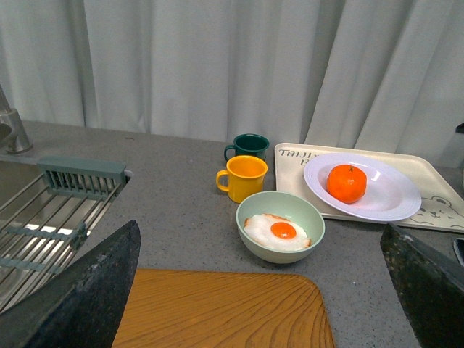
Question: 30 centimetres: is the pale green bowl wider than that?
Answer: no

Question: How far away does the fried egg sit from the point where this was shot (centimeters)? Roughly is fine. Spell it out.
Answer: forty-six centimetres

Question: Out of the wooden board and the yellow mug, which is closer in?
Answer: the wooden board

